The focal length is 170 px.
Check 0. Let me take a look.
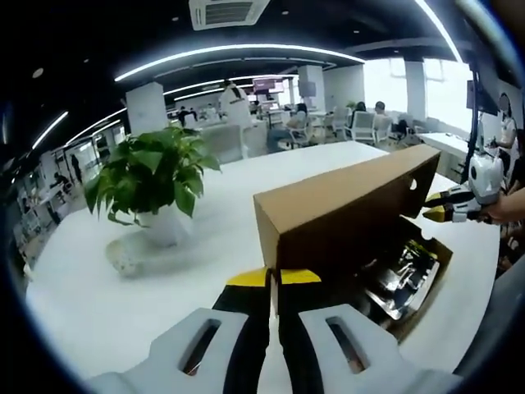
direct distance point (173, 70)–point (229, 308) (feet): 19.2
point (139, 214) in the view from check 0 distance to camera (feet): 1.0
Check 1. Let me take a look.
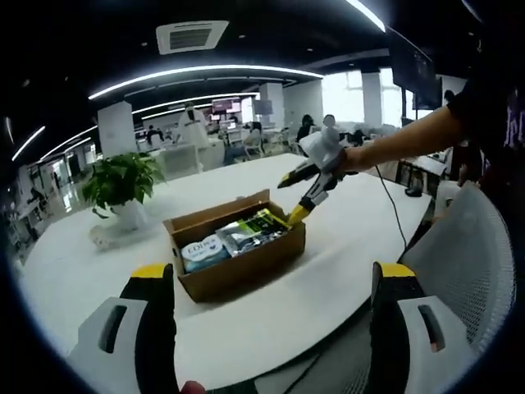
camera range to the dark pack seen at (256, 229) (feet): 1.3
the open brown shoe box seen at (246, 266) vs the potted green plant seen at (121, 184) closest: open brown shoe box
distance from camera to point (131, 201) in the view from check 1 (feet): 1.6
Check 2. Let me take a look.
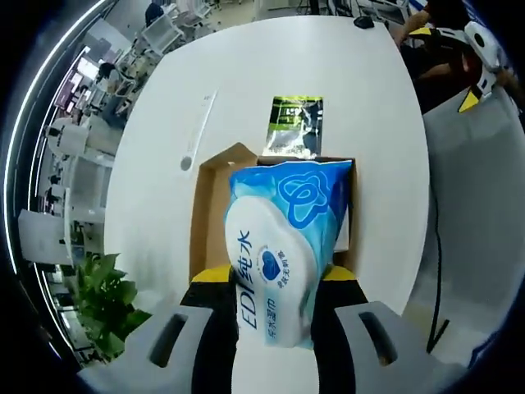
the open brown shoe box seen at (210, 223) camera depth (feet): 1.2
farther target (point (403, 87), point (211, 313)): point (403, 87)
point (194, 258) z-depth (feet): 1.1
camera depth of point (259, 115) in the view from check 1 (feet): 12.5
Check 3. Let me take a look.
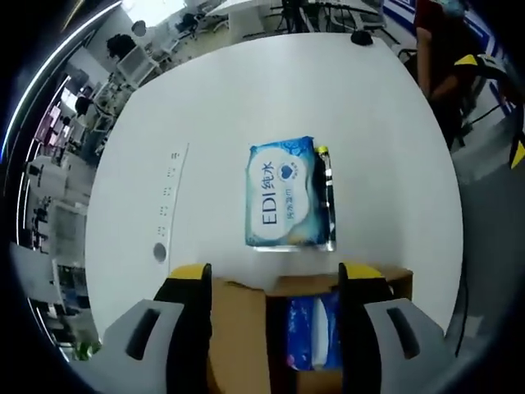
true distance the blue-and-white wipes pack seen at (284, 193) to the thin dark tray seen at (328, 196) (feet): 0.3
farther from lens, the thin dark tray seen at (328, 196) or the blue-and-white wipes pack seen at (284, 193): thin dark tray
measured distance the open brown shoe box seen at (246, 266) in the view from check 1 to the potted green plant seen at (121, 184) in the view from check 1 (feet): 1.7
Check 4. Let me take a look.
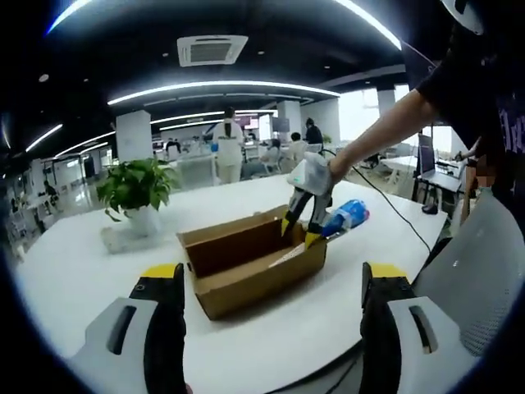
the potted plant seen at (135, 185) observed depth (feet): 1.5
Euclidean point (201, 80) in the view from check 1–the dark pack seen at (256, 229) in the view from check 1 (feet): 19.5
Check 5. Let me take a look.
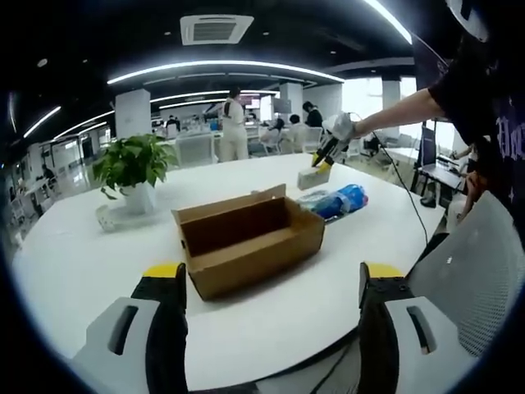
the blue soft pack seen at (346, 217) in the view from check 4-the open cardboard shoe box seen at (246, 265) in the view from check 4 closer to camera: open cardboard shoe box
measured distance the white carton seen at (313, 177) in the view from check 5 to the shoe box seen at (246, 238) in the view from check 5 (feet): 0.9
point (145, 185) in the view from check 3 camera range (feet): 1.1
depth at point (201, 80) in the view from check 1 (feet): 14.9
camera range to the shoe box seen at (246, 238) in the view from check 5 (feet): 1.4
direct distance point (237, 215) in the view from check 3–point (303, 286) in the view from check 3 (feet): 0.5
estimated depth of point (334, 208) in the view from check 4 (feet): 2.3
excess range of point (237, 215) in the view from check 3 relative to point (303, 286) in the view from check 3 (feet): 0.4
